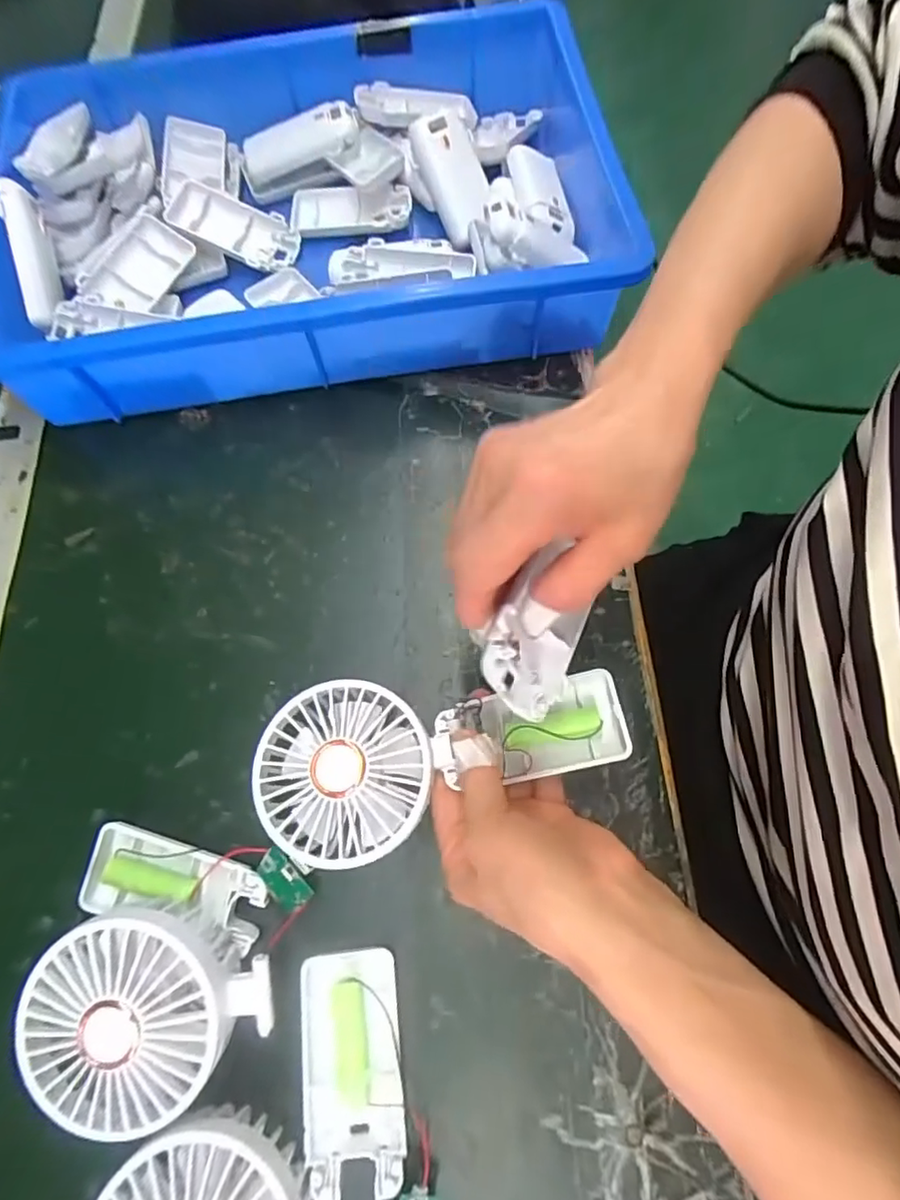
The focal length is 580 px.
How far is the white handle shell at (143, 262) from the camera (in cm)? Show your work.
Edges: (155, 216), (94, 304)
True size: about 7.9 cm
Size in the image = sqrt((155 - 94)^2 + (304 - 216)^2) = 107 px
Depth = focal length * true size / size in the image = 580 * 7.9 / 107 = 42.8 cm
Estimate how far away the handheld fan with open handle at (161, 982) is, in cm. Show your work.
Edges: (123, 822), (123, 1143)
True size: about 15.0 cm
Size in the image = 1143 - 822 = 321 px
Depth = focal length * true size / size in the image = 580 * 15.0 / 321 = 27.1 cm
